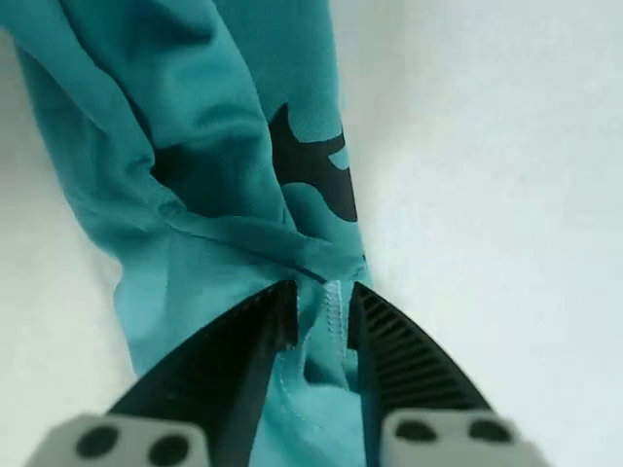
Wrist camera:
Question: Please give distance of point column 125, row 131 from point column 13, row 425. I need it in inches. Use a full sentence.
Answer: The segment joining point column 125, row 131 and point column 13, row 425 has a length of 4.9 in.

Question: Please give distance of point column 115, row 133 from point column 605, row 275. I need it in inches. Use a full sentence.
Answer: The segment joining point column 115, row 133 and point column 605, row 275 has a length of 8.8 in.

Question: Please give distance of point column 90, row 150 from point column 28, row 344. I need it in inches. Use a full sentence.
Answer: The segment joining point column 90, row 150 and point column 28, row 344 has a length of 3.1 in.

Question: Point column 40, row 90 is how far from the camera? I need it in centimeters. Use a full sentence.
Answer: From where the picture was taken, point column 40, row 90 is about 12.4 cm away.

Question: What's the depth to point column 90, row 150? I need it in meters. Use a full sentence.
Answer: The estimated depth of point column 90, row 150 from the camera is 0.126 m.

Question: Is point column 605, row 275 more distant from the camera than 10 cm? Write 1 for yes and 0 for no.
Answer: 1

